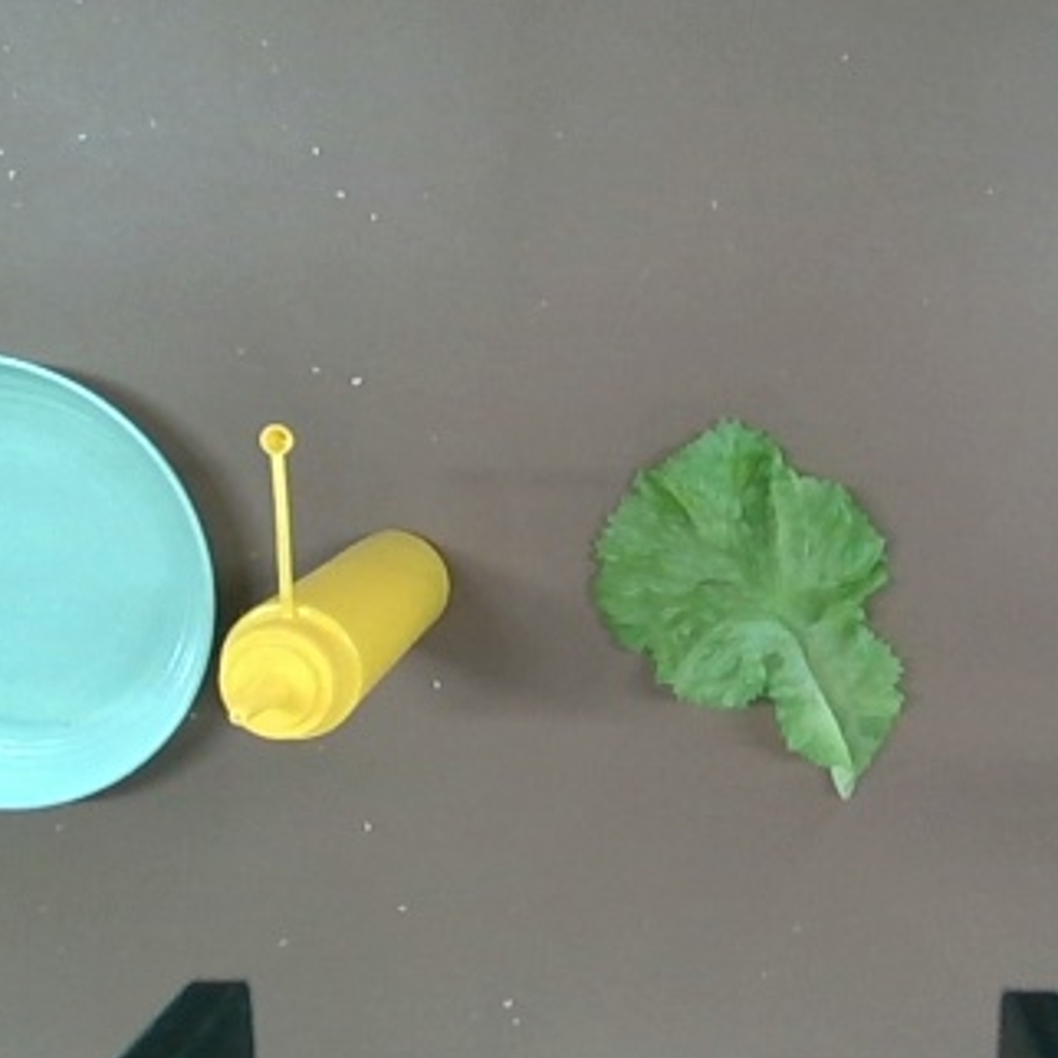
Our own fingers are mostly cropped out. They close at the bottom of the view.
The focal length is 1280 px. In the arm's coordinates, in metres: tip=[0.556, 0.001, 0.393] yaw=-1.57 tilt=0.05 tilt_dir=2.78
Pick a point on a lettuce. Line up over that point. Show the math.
Lettuce: pixel (737, 566)
Going straight down, the gripper lands at: (703, 551)
Gap right in the picture ≈ 0.015 m
Gap up in the picture ≈ -0.007 m
Picture right, in the arm's axes = (cos(yaw), sin(yaw)) = (cos(-1.57), sin(-1.57)) = (0.001, -1.000)
Picture up, in the arm's axes = (-sin(yaw), cos(yaw)) = (1.000, 0.001)
Move = gap right × picture right + gap up × picture up = 0.015 × (0.001, -1.000) + (-0.007) × (1.000, 0.001) = (-0.007, -0.015) m
Target = tip + move = (0.556, 0.001) + (-0.007, -0.015) = (0.549, -0.014) m
Length of the move = √((-0.007)² + (-0.015)²) = 0.017 m
Lined up already (within 0.02 m)? 0.017 < 0.02, so yes
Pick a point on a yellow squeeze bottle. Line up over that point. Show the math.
Yellow squeeze bottle: pixel (313, 648)
Going straight down, the gripper lands at: (703, 551)
Gap right in the picture ≈ -0.123 m
Gap up in the picture ≈ -0.009 m
Picture right, in the arm's axes = (cos(yaw), sin(yaw)) = (cos(-1.57), sin(-1.57)) = (0.001, -1.000)
Picture up, in the arm's axes = (-sin(yaw), cos(yaw)) = (1.000, 0.001)
Move = gap right × picture right + gap up × picture up = -0.123 × (0.001, -1.000) + (-0.009) × (1.000, 0.001) = (-0.009, 0.123) m
Target = tip + move = (0.556, 0.001) + (-0.009, 0.123) = (0.547, 0.124) m
Length of the move = √((-0.009)² + 0.123²) = 0.123 m
Lined up already (within 0.02 m)? 0.123 ≥ 0.02, so no
